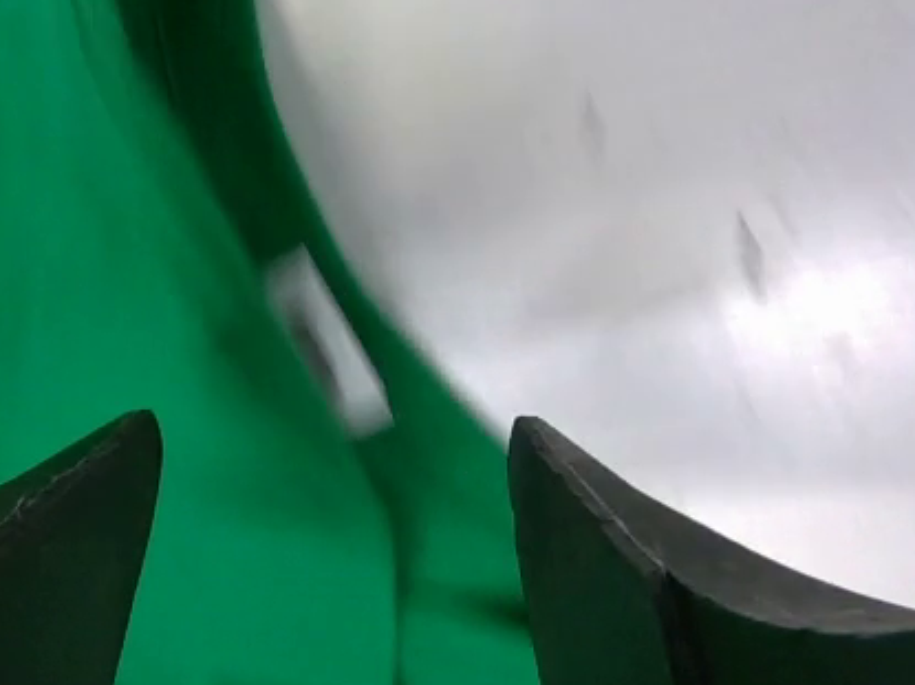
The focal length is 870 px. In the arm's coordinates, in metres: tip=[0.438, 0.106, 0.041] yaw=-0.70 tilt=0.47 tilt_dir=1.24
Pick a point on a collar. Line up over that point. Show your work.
Collar: at (192, 45)
Where the gripper would land: (352, 381)
Offset right in the image: about -0.027 m
Offset up in the image: about 0.061 m
Image right, in the arm's axes = (cos(yaw), sin(yaw)) = (cos(-0.70), sin(-0.70)) = (0.765, -0.644)
Image up, in the arm's axes = (-sin(yaw), cos(yaw)) = (0.644, 0.765)
Move = offset right * image right + offset up * image up = -0.027 * (0.765, -0.644) + 0.061 * (0.644, 0.765) = (0.019, 0.064) m
New position = tip + move = (0.438, 0.106) + (0.019, 0.064) = (0.457, 0.170) m
Distance to move = sqrt(0.019^2 + 0.064^2) = 0.067 m
Already lined up (within 0.02 m)? 0.067 >= 0.02, so no
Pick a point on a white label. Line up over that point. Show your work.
White label: at (334, 342)
Where the gripper would land: (352, 381)
Offset right in the image: about -0.004 m
Offset up in the image: about 0.007 m
Image right, in the arm's axes = (cos(yaw), sin(yaw)) = (cos(-0.70), sin(-0.70)) = (0.765, -0.644)
Image up, in the arm's axes = (-sin(yaw), cos(yaw)) = (0.644, 0.765)
Move = offset right * image right + offset up * image up = -0.004 * (0.765, -0.644) + 0.007 * (0.644, 0.765) = (0.001, 0.008) m
New position = tip + move = (0.438, 0.106) + (0.001, 0.008) = (0.439, 0.114) m
Distance to move = sqrt(0.001^2 + 0.008^2) = 0.008 m
Already lined up (within 0.02 m)? 0.008 < 0.02, so yes
